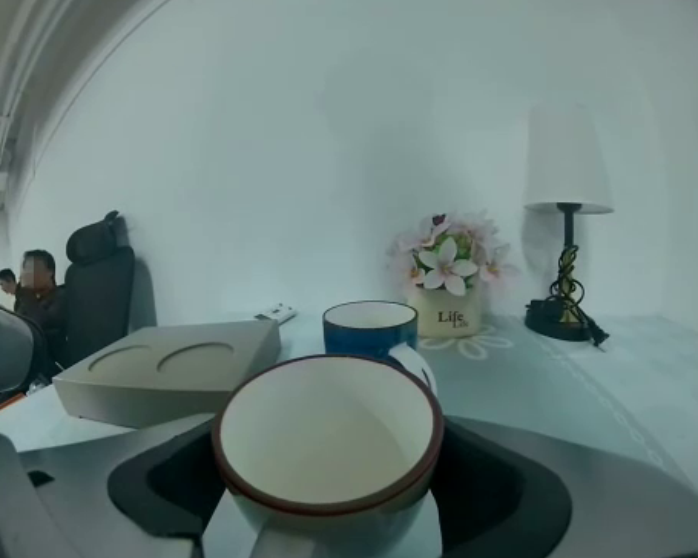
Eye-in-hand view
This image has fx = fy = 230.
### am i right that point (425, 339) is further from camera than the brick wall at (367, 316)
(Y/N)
not visible

